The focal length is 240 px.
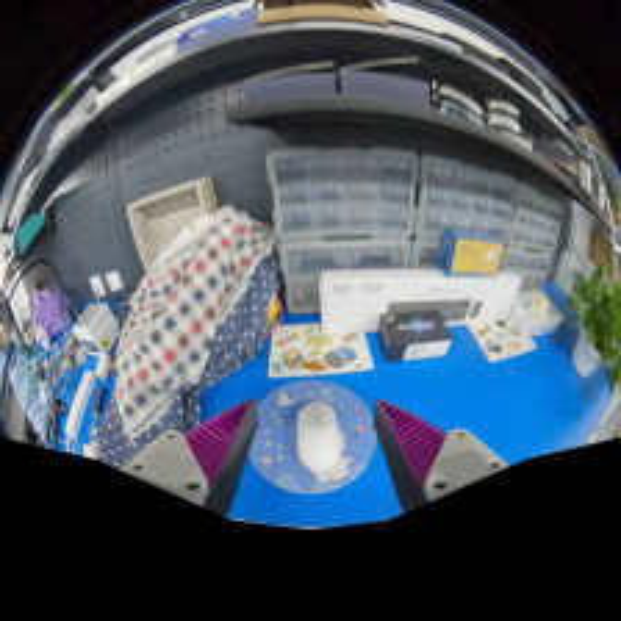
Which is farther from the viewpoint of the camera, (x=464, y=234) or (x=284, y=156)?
(x=464, y=234)

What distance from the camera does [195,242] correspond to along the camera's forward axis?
45.8 cm

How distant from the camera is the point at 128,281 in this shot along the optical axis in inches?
28.82

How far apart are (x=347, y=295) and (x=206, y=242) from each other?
30.0 centimetres

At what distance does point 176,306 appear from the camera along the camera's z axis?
374 millimetres

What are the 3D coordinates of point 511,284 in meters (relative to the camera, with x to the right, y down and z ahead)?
(0.506, -0.064, 0.449)

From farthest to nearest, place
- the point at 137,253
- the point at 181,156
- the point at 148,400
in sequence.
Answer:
1. the point at 137,253
2. the point at 181,156
3. the point at 148,400

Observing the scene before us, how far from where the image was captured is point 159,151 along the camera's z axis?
17.91 inches

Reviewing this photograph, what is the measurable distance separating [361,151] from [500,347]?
538mm

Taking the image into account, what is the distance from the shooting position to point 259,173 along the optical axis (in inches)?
20.85

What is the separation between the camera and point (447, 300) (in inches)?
19.00

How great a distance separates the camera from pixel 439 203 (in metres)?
0.413

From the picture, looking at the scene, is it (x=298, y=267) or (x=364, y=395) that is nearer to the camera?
(x=364, y=395)

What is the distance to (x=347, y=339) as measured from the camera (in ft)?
1.722

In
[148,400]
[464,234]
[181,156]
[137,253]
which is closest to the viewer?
[148,400]

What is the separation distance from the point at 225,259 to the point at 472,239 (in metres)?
0.491

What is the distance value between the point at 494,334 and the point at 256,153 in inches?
29.61

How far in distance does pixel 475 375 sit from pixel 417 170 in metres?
0.431

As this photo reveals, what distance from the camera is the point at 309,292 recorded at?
55.8cm

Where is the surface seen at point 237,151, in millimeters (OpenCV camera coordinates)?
(-184, -395, 488)

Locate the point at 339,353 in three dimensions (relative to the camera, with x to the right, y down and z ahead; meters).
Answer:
(0.059, 0.091, 0.498)

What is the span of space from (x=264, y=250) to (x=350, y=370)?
30.7 centimetres

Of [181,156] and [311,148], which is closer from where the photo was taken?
[311,148]
